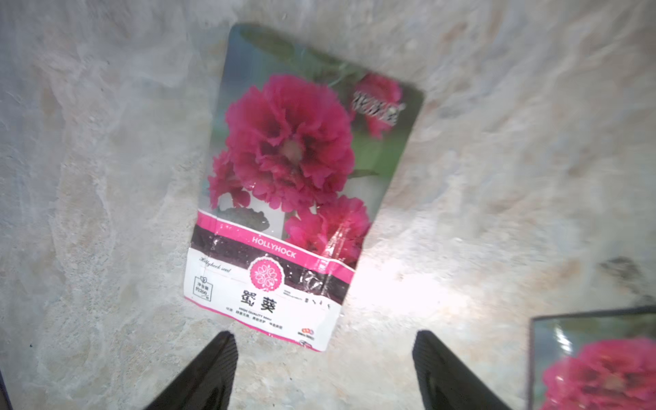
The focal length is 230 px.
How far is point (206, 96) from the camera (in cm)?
14.0
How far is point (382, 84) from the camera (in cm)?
12.9
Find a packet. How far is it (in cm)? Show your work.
Location: (313, 123)
Edge pixels: (229, 316), (330, 56)
Size in pixels = √((330 − 229)² + (316 − 56)²) = 279 px
True size ≈ 17.8 cm
Distance = focal length × true size ÷ size in pixels = 230 × 17.8 ÷ 279 = 14.7 cm
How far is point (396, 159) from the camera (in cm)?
13.6
